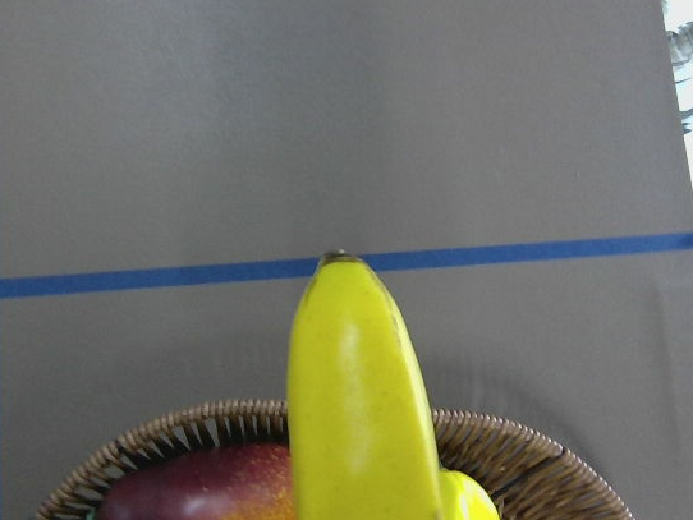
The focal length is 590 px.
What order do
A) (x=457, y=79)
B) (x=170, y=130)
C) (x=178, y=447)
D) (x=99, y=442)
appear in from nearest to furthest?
(x=178, y=447) < (x=99, y=442) < (x=170, y=130) < (x=457, y=79)

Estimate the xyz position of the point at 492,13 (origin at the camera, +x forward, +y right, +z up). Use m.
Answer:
(0.375, 0.093, 0.157)

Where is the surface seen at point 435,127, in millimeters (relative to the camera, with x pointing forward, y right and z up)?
(361, 54, 81)

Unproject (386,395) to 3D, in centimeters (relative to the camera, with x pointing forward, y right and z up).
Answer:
(15.2, 1.0, -3.5)

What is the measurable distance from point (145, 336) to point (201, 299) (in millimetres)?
37

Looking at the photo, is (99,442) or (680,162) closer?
(99,442)

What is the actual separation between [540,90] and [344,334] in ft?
0.912

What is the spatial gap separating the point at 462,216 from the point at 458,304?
5.3 centimetres

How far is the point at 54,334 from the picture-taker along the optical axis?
319 mm

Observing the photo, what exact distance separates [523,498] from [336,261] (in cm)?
20.4

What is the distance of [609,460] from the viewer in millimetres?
349

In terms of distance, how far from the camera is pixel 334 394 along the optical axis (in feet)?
0.509

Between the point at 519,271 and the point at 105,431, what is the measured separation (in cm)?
25.2

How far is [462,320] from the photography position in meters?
0.348

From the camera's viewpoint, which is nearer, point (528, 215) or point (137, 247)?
point (137, 247)

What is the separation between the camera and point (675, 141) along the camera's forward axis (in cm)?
38.0

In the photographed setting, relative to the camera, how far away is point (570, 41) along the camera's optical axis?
0.379 meters

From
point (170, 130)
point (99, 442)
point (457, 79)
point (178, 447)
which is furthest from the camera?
point (457, 79)

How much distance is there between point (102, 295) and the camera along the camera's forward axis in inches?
12.78

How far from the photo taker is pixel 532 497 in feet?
1.017

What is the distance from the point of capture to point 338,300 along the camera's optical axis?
162mm

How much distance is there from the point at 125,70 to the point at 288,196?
4.79 inches

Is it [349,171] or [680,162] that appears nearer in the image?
[349,171]
